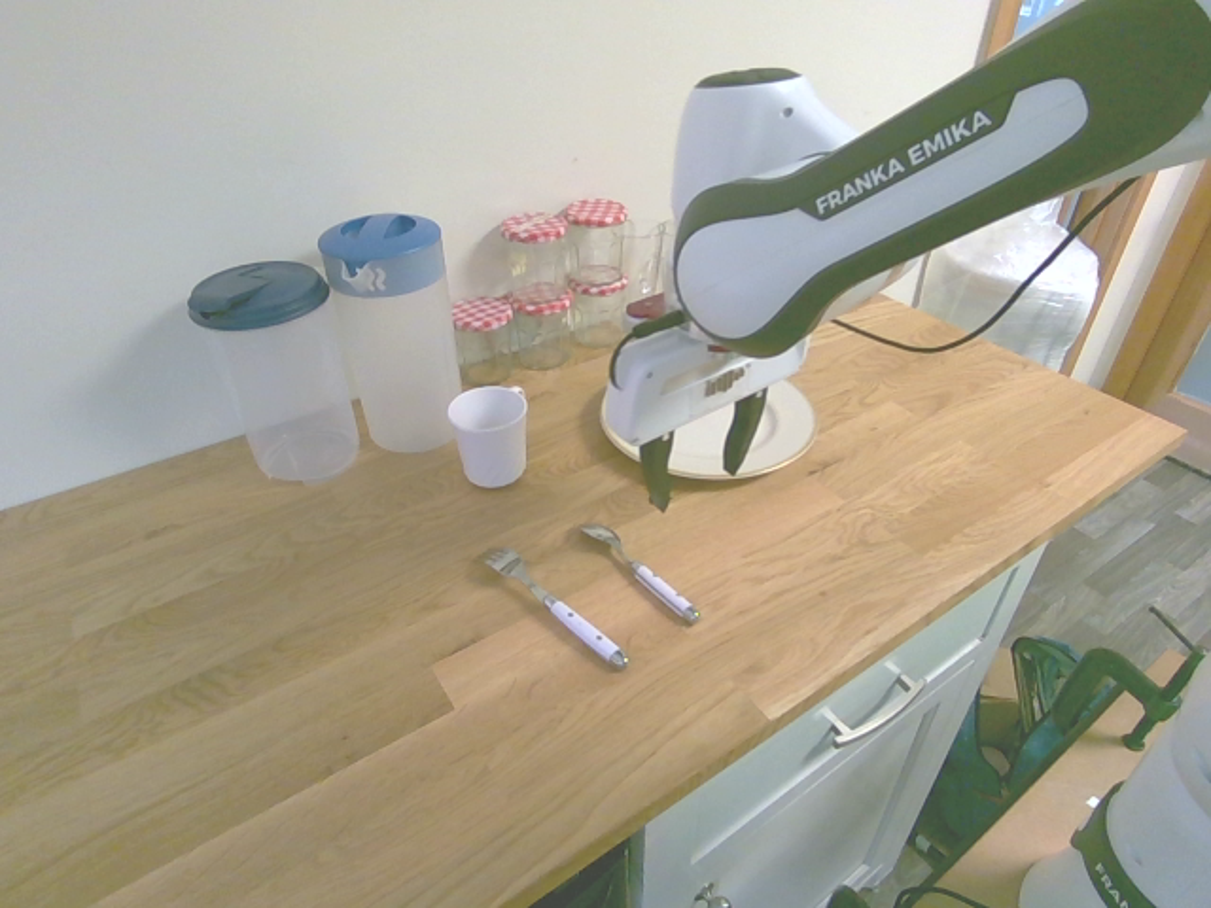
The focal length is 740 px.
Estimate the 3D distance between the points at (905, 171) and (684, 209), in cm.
20.4
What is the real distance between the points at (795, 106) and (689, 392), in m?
0.218
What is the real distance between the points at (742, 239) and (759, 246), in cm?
1.1
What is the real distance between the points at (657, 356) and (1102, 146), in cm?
30.6
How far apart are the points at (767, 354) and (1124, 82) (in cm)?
20.2
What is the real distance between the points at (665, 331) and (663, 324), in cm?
1.0
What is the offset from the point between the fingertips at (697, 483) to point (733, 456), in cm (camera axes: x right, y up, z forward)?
3.5, 2.5, 0.7
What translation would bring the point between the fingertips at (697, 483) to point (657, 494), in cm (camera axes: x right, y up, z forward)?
-3.9, -0.9, -2.8
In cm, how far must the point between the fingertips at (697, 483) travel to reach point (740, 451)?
5.0
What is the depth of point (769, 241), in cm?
38.6
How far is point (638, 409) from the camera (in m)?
0.566
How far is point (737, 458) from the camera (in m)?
0.703
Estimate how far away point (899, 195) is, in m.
0.341
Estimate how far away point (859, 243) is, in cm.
36.1
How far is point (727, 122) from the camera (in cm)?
46.9
